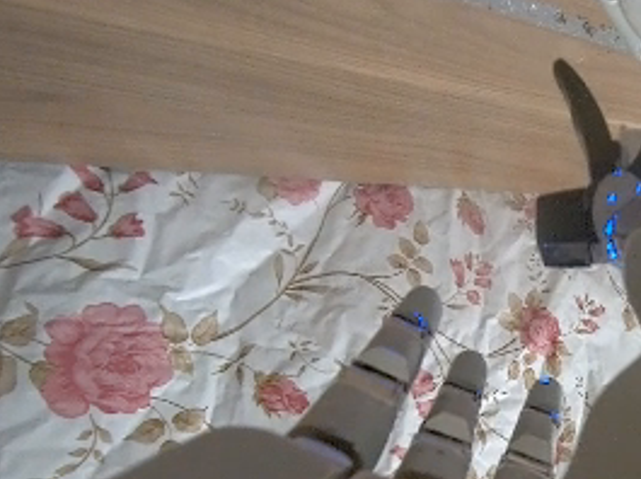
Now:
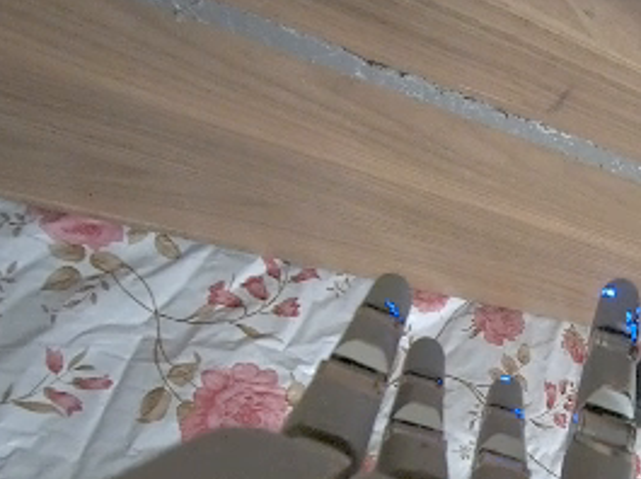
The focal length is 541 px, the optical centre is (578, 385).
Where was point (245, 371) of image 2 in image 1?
[101, 313]
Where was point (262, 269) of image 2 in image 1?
[76, 182]
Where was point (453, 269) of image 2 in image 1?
[321, 148]
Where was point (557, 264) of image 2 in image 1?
[444, 128]
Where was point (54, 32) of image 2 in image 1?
out of view
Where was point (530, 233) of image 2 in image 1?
[411, 95]
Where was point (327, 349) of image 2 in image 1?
[196, 268]
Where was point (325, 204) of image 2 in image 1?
[147, 88]
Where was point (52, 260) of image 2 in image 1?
out of view
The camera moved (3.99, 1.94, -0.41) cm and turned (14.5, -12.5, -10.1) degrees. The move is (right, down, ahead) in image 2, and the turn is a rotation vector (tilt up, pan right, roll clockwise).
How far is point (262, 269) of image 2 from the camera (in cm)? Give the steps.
Same point in image 1: (76, 182)
Lens distortion: small, but non-square pixels can throw off triangulation
Depth by eye: about 51.1 cm
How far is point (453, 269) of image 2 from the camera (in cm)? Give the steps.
Same point in image 1: (321, 148)
Lens distortion: small, but non-square pixels can throw off triangulation
Depth by eye: about 54.1 cm
